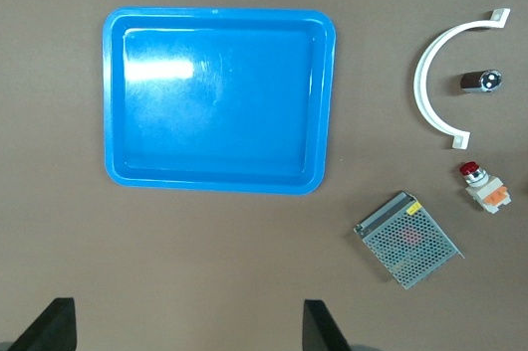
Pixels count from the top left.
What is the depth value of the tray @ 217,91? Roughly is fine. 0.59 m
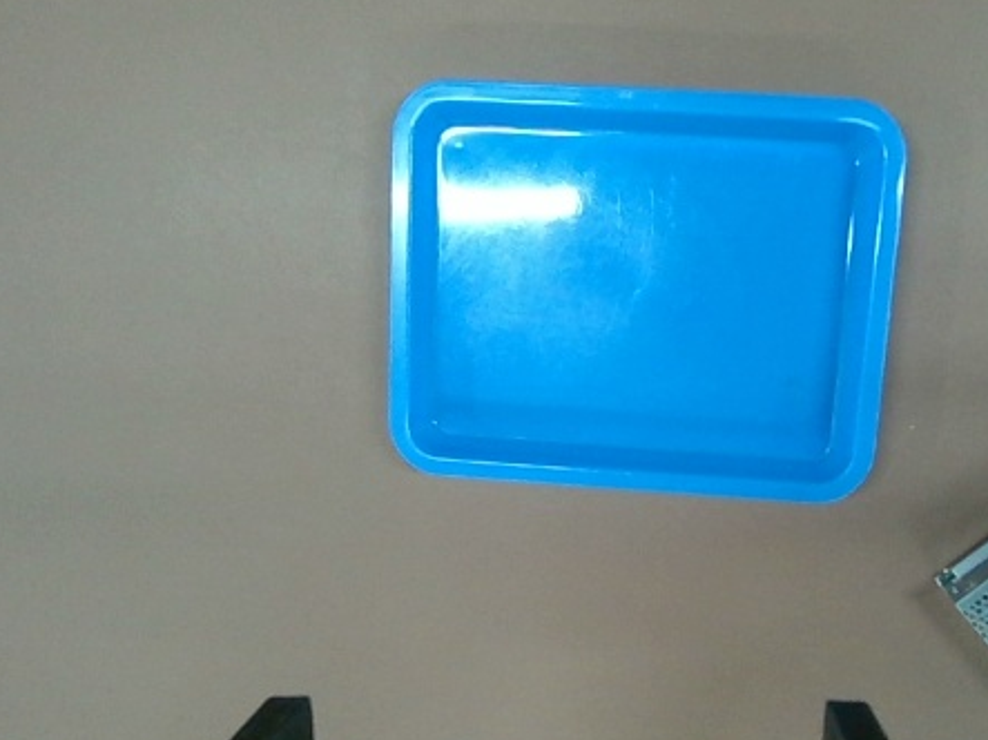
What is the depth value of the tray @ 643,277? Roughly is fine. 0.60 m
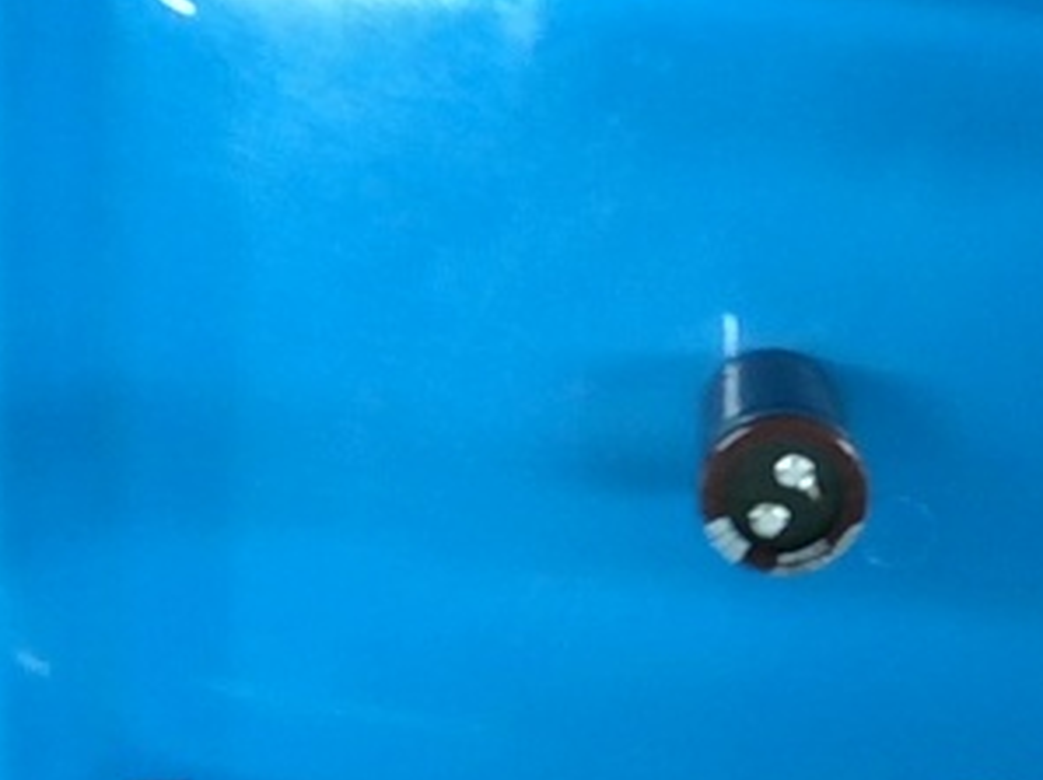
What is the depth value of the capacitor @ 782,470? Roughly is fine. 0.24 m
